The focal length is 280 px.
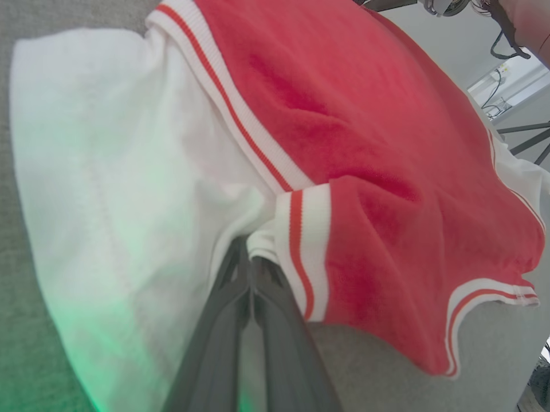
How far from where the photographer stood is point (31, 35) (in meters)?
0.07

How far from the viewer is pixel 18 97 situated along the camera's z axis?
6.3 cm

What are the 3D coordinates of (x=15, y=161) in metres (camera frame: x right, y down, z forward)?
(-0.060, -0.010, 0.059)

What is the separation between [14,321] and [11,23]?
81mm

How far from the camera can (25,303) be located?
0.06 m

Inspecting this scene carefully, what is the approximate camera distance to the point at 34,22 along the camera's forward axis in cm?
7.3

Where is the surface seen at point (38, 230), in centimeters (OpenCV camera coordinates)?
(-5.3, 0.6, 5.8)

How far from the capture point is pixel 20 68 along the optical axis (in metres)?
0.07

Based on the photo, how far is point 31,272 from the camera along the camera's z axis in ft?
0.19

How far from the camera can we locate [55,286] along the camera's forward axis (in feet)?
0.19

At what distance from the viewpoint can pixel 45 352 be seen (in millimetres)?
57

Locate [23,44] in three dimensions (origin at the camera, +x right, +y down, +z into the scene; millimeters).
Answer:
(-69, -45, 69)

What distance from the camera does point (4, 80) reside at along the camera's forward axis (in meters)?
0.07
